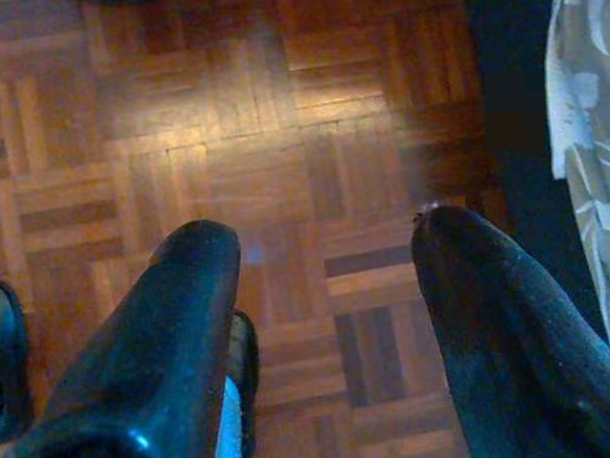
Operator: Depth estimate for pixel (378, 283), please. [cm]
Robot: approx. 66.6 cm
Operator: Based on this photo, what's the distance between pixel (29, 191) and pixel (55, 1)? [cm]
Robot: approx. 24.6 cm
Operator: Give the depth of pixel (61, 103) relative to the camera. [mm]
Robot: approx. 647 mm
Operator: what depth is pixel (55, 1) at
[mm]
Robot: approx. 638 mm
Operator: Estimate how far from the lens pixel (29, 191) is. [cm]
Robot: approx. 65.1 cm
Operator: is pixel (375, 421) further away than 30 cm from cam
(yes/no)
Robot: yes
